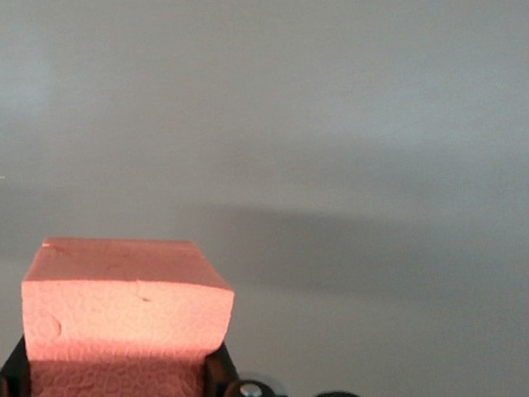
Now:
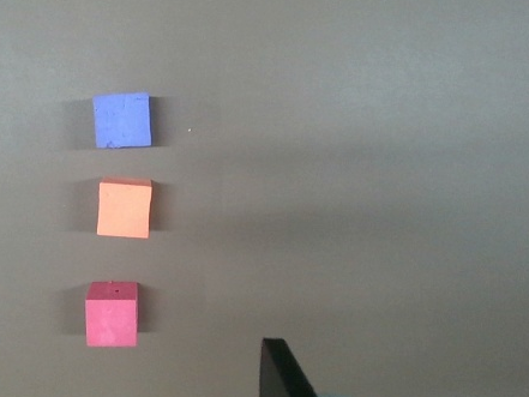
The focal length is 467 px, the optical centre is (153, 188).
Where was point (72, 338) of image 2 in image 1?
out of view
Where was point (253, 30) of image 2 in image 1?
[100, 42]
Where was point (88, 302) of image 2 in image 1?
out of view
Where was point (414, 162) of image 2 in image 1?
[329, 271]
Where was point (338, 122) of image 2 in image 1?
[218, 196]
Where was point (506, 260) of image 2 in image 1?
out of view
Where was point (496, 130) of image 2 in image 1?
[464, 239]
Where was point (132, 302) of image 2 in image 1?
out of view
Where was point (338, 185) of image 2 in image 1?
hidden
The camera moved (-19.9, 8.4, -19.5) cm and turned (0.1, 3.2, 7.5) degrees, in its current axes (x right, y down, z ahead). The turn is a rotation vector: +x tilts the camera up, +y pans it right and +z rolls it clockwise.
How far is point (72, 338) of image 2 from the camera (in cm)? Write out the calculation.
Same point in image 1: out of view, so can't triangulate
Estimated depth: about 61.4 cm
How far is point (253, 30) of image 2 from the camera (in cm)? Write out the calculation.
Same point in image 1: (100, 42)
Lens distortion: small
With the camera's turn undone = (100, 42) rotated by (-0.1, -3.2, -7.5) degrees = (55, 52)
Parallax in x = 55 - 253 = -198 px
Pixels from centre = 55 - 153 = -98 px
Depth = (focal length * move right - pixels from centre * move ahead) / parallax = (467 * (-19.9) - (-98) * (-19.5)) / (-198) = (-9293.3 - 1911) / (-198) = -11204.3 / (-198) = 56.6 cm
